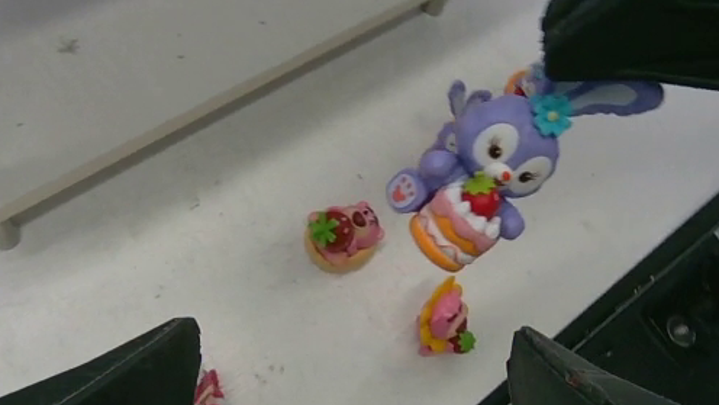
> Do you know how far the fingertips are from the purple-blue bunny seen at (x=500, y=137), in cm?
8.1
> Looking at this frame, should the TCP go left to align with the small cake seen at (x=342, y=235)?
Yes
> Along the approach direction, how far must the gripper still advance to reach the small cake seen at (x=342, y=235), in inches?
8.3
